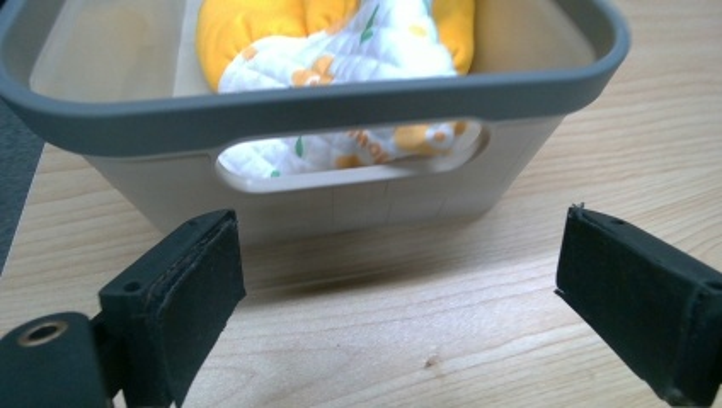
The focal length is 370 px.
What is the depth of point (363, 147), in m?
0.133
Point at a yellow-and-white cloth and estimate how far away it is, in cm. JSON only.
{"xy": [377, 43], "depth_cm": 13.2}
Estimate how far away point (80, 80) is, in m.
0.130
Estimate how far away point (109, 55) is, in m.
0.153
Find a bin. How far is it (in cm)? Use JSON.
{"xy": [104, 87], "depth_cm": 14.5}
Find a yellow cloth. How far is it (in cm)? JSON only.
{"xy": [237, 21], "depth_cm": 19.2}
